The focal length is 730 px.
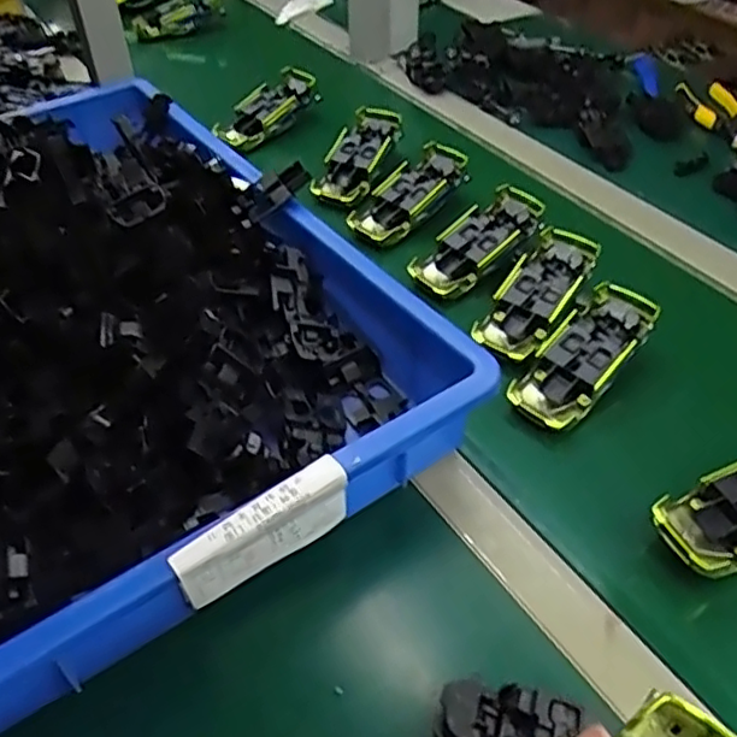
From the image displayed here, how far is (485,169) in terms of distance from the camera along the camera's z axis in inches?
30.38

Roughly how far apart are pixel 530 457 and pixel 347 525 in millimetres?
140

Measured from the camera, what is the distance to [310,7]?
1.12 meters

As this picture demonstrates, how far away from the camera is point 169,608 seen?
387 mm

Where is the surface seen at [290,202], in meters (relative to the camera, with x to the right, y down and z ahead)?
(-0.062, -0.132, 0.576)

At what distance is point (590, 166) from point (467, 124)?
0.17 meters

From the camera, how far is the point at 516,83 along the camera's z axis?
897 millimetres

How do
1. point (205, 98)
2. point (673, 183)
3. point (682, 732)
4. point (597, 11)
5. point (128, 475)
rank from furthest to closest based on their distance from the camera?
point (597, 11)
point (205, 98)
point (673, 183)
point (128, 475)
point (682, 732)

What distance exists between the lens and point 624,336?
21.47 inches

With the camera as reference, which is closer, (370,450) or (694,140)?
(370,450)

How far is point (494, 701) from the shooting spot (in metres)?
0.36

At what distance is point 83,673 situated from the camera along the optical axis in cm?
37.4

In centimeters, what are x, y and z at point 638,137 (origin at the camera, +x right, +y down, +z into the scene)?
(30.3, -25.8, 81.2)

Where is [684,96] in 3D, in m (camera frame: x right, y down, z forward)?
(0.384, -0.330, 0.881)

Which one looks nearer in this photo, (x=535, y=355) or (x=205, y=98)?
(x=535, y=355)

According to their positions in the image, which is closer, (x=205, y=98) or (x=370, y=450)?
(x=370, y=450)

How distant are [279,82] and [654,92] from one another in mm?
469

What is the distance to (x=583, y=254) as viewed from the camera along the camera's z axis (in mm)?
610

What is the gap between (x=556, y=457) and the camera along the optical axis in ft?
1.69

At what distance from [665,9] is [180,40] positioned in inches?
47.83

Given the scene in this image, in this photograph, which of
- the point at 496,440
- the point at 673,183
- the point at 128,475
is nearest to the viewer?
the point at 128,475

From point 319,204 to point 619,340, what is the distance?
0.35 meters

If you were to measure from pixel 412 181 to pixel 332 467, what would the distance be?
0.40 m
